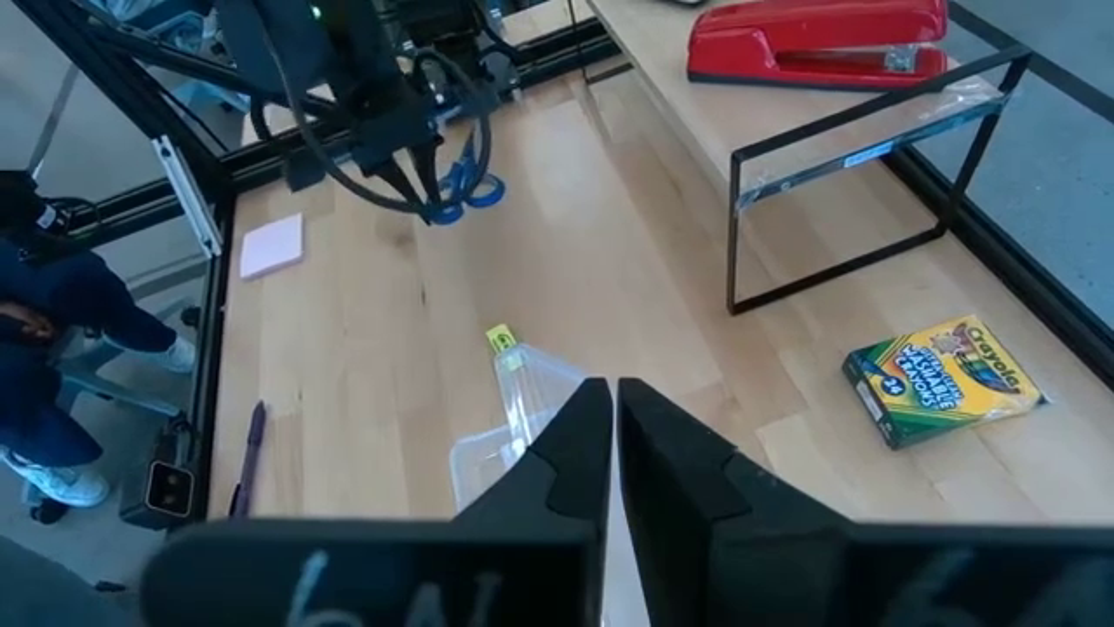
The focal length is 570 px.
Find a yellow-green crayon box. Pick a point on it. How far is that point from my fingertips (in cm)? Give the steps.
Where the fingertips would meet: at (603, 408), depth ~ 10.9 cm
Yellow-green crayon box: at (937, 380), depth ~ 40.4 cm
Forward = object depth - fingertip depth = 40.4 - 10.9 = 29.5 cm
Right of the fingertips ~ 27.1 cm
Down from the fingertips ~ 3.1 cm
Straight-line distance = sqrt(forward**2 + right**2 + down**2) = sqrt(29.5**2 + 27.1**2 + 3.1**2) = 40.2 cm
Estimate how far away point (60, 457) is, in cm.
136.3
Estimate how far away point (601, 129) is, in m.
0.677
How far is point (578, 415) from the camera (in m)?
0.085
